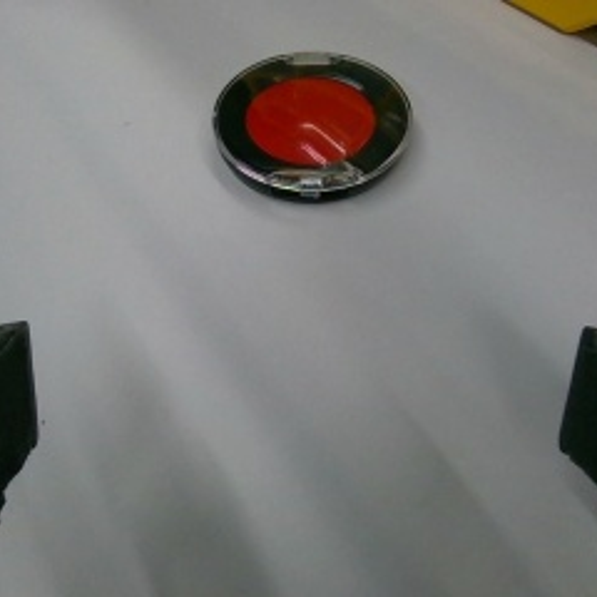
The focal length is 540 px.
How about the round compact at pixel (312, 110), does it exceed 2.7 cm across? Yes
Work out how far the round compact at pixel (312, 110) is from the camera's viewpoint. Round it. 17 cm
